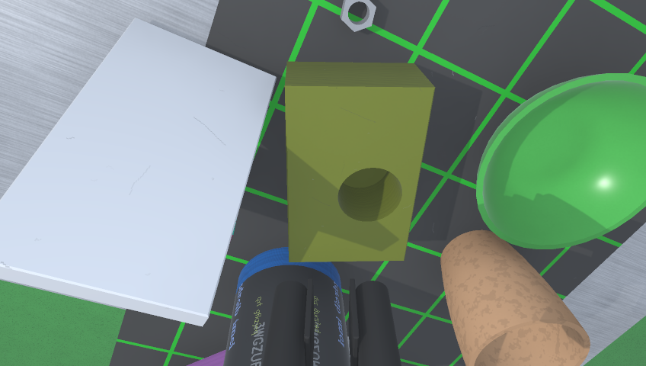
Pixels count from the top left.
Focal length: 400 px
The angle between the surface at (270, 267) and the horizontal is 89°.
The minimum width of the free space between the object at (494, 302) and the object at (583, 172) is 0.7 cm.
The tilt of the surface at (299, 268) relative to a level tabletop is 89°.
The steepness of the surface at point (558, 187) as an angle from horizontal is 29°.
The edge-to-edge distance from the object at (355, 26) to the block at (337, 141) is 1.4 cm.
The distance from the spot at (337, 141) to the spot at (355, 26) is 4.8 cm.
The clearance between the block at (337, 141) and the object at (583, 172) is 2.9 cm.
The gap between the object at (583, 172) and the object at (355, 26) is 7.0 cm.
